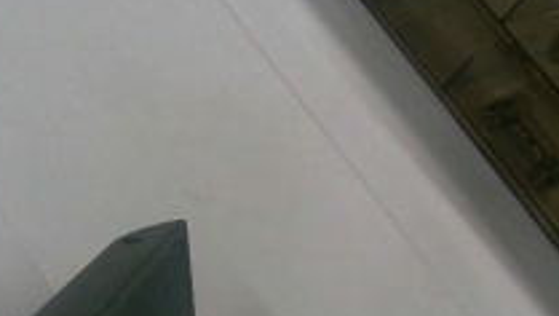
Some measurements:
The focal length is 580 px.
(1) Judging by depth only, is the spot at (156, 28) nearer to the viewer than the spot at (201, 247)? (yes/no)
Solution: No.
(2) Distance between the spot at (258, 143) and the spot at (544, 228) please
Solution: 105 mm.
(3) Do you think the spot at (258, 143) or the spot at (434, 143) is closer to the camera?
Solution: The spot at (258, 143).
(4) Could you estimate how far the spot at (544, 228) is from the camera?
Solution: 193 mm.
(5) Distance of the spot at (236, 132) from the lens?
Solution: 172 mm.
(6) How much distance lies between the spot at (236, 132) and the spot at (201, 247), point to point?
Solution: 39 mm.
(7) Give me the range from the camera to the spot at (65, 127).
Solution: 153 mm.
